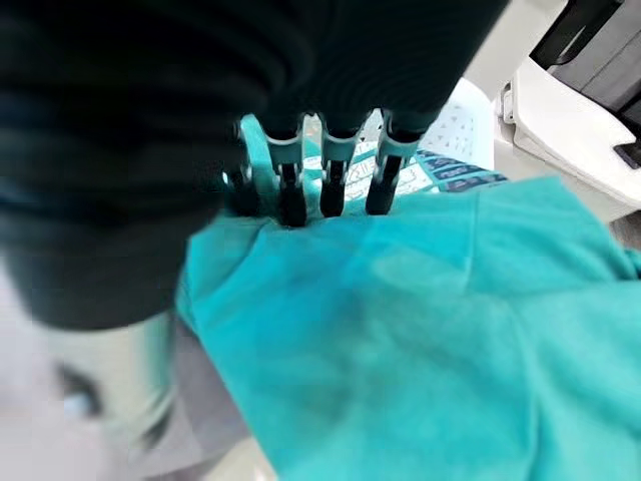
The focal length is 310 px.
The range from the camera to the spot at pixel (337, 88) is 7 cm.
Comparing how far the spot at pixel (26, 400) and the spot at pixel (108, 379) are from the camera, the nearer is the spot at pixel (108, 379).
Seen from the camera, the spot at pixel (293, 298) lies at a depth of 11 cm.
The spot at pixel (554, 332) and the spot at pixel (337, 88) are 11 cm apart.
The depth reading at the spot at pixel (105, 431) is 10 cm.
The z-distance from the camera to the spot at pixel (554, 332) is 11 cm.
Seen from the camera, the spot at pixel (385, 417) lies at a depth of 10 cm.
